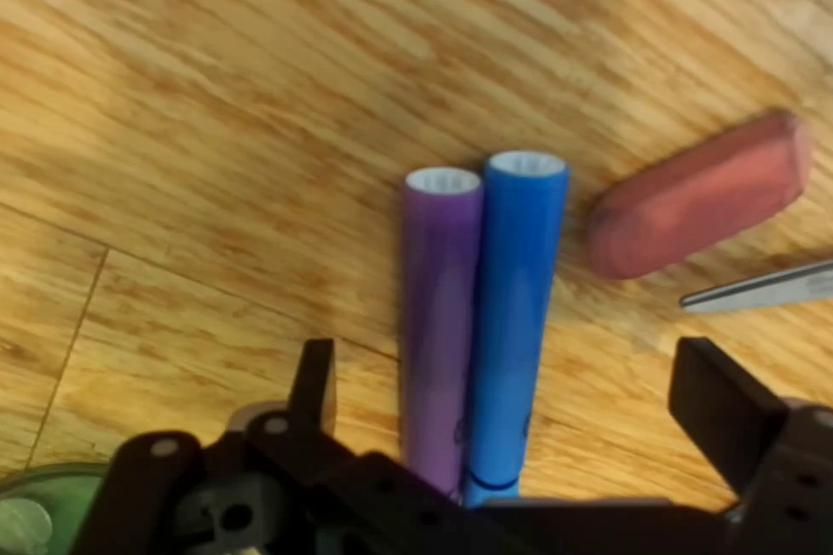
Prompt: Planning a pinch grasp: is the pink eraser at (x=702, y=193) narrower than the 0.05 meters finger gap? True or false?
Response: true

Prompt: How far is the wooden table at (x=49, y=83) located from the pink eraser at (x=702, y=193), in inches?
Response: 5.5 inches

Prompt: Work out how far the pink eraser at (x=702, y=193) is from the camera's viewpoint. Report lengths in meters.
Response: 0.139 meters

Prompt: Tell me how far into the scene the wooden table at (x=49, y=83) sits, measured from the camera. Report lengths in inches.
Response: 5.0 inches

